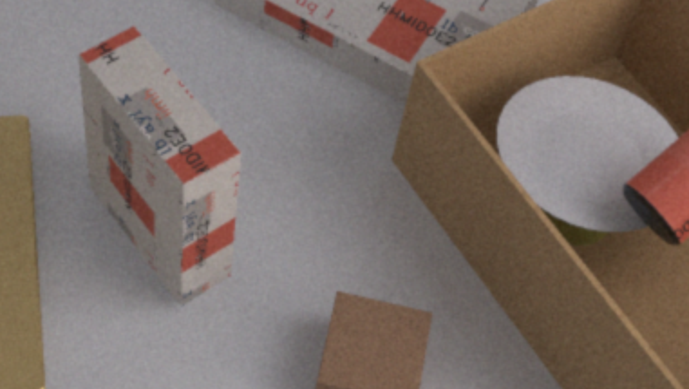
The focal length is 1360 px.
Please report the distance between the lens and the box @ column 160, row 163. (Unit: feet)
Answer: About 4 feet
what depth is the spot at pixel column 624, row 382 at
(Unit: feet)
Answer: About 4 feet
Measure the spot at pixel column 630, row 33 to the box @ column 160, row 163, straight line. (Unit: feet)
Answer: About 2 feet
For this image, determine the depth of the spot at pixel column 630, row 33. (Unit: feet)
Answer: About 5 feet
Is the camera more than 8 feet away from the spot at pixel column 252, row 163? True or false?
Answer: False
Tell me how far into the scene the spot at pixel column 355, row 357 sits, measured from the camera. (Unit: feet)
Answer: About 4 feet
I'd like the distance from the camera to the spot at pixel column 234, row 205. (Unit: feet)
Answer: About 4 feet
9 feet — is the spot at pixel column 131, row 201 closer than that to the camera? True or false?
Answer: True
